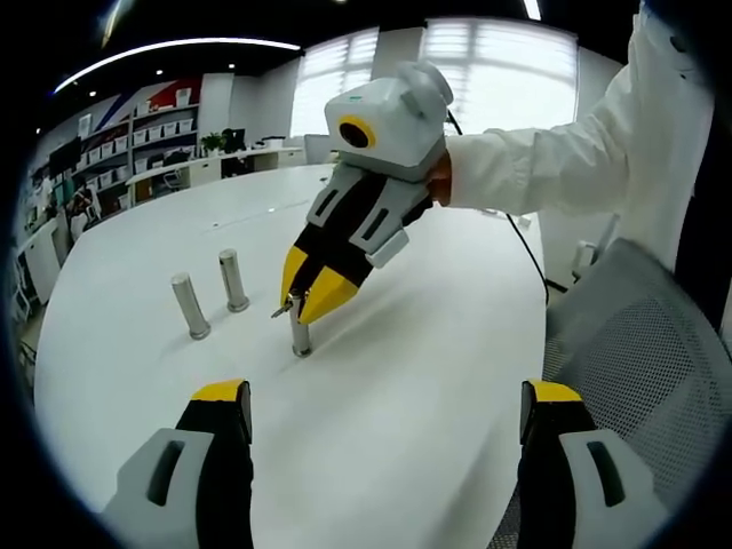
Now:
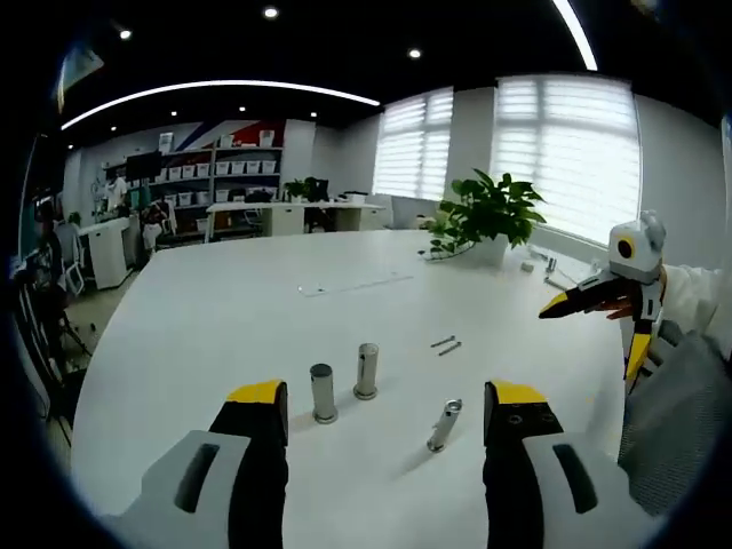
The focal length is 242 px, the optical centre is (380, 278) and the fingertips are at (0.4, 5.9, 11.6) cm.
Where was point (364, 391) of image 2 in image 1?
[235, 303]
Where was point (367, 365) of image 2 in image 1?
[230, 273]
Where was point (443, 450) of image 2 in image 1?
[310, 354]
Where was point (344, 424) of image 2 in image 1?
[217, 337]
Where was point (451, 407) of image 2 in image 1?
[293, 297]
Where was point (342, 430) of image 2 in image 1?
[216, 343]
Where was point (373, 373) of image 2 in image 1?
[239, 281]
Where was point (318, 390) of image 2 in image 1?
[184, 304]
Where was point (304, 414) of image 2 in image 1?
[184, 334]
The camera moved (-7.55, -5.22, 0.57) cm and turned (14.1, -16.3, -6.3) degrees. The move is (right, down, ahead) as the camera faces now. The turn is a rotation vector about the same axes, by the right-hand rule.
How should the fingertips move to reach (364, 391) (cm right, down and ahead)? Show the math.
Match in image 1: (235, 303)
Lens distortion: too large to triangulate
Depth: about 24.2 cm
Right of the camera: about -1.8 cm
Down from the camera: about 12.3 cm
Offset = (right, down, depth) - fingertips = (-1.8, 12.3, 24.2) - (0.4, 5.9, 11.6) = (-2.2, 6.4, 12.6) cm
Would the fingertips close on that exact spot? no
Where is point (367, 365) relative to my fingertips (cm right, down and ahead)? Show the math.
Match in image 1: (230, 273)
Lens distortion: too large to triangulate
Depth: about 23.0 cm
Right of the camera: about -1.3 cm
Down from the camera: about 8.6 cm
Offset = (right, down, depth) - fingertips = (-1.3, 8.6, 23.0) - (0.4, 5.9, 11.6) = (-1.7, 2.7, 11.4) cm
Would the fingertips close on that exact spot? no
